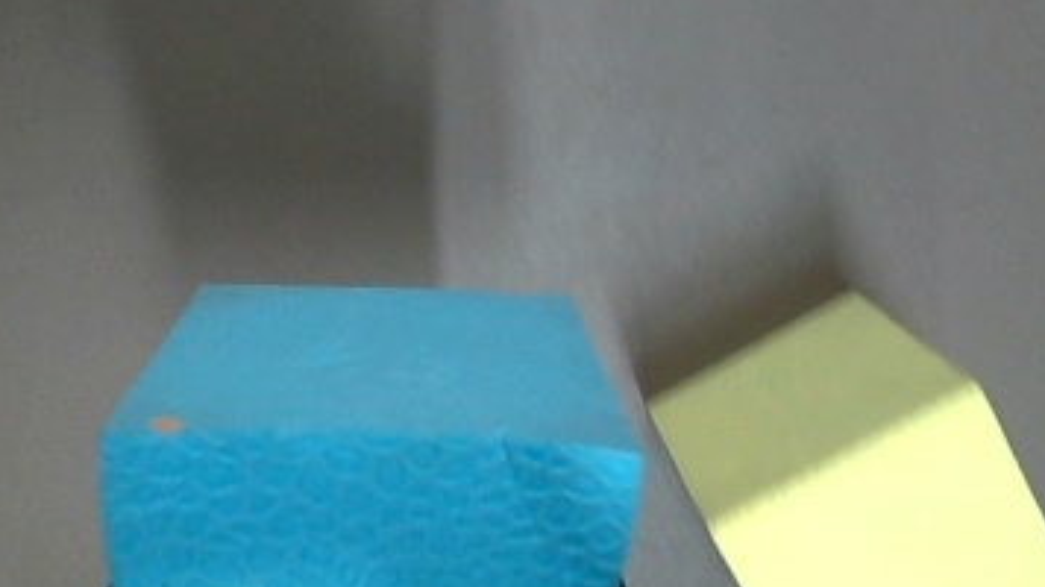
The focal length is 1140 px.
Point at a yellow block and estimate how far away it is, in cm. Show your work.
Pixel: (849, 471)
Edge pixels: (740, 579), (1008, 446)
Span in pixels = sqrt((1008 - 740)**2 + (579 - 446)**2) = 299 px
True span ~ 5.9 cm
Depth = focal length * true span / span in pixels = 1140 * 5.9 / 299 = 22.5 cm
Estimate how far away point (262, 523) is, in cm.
11.7
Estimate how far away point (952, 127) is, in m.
0.275
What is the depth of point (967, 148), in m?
0.276
